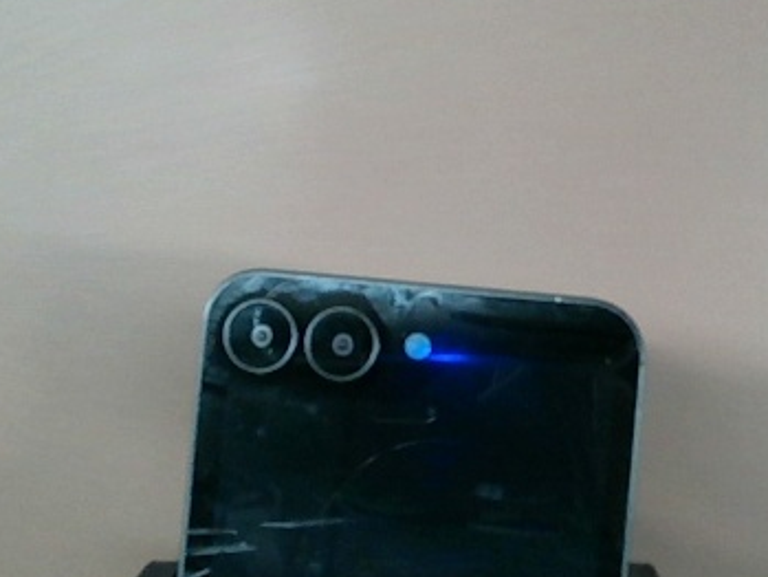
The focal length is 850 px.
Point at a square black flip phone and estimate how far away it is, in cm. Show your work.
Position in the image: (401, 560)
Edge pixels: (186, 519), (624, 556)
Apparent size = √((624 - 186)² + (556 - 519)²) = 440 px
True size ≈ 7.3 cm
Depth = focal length × true size / apparent size = 850 × 7.3 / 440 = 14.1 cm
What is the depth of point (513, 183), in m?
0.208
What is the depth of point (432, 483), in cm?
14.0
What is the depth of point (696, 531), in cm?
21.8
